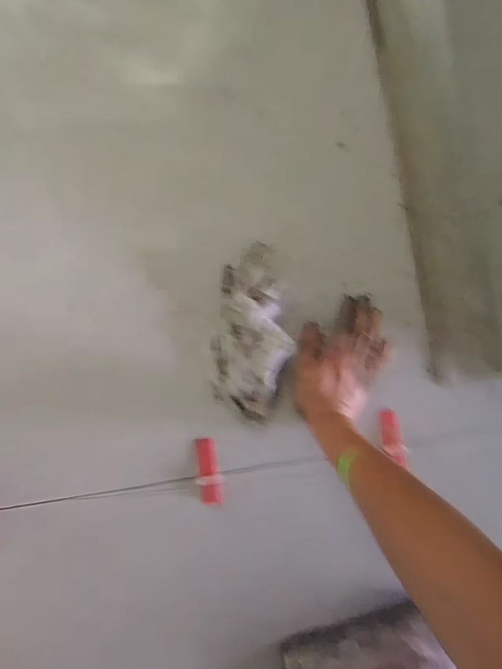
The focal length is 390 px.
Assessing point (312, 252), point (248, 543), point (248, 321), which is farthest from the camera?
point (248, 543)

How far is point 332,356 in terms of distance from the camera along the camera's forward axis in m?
0.493

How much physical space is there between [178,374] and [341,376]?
0.206 meters

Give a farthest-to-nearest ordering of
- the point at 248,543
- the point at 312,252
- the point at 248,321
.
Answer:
the point at 248,543, the point at 312,252, the point at 248,321

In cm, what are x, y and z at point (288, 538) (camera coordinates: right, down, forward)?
(5.5, 30.3, 57.9)

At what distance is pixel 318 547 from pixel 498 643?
320mm

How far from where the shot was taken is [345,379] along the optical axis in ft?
1.609

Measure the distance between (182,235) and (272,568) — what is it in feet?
1.604

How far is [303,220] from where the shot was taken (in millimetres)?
511

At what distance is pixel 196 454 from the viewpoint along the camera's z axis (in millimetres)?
490

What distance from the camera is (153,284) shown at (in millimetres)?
486

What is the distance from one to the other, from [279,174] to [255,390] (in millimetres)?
274

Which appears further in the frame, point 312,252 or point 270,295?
point 312,252

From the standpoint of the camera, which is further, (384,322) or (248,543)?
(248,543)

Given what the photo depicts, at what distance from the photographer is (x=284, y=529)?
1.912 ft

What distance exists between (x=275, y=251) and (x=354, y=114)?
0.202 meters

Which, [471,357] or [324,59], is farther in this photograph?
[471,357]

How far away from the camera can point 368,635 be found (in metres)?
0.512

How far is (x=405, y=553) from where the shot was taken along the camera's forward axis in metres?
0.343

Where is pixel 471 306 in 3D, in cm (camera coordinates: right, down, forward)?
(30.5, -3.9, 53.9)

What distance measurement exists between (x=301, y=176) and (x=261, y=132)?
72mm

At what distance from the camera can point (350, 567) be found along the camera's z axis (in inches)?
21.62

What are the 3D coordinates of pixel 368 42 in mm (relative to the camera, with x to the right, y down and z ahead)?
(141, -351, 469)
